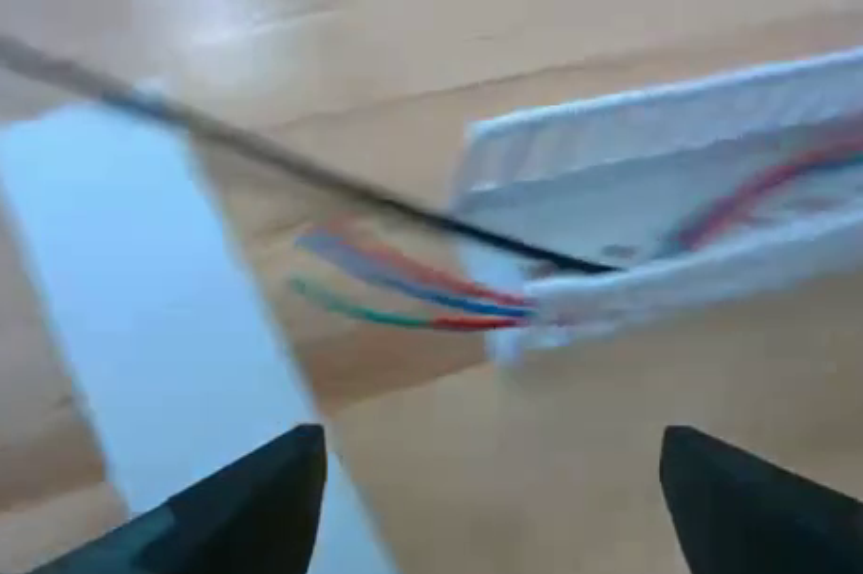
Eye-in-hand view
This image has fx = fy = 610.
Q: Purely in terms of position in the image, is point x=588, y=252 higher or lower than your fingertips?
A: Higher.
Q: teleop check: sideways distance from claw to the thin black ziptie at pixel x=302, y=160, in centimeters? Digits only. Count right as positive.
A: -5.5
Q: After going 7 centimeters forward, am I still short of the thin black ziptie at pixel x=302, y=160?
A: Yep.
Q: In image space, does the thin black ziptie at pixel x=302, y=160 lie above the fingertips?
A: Yep.
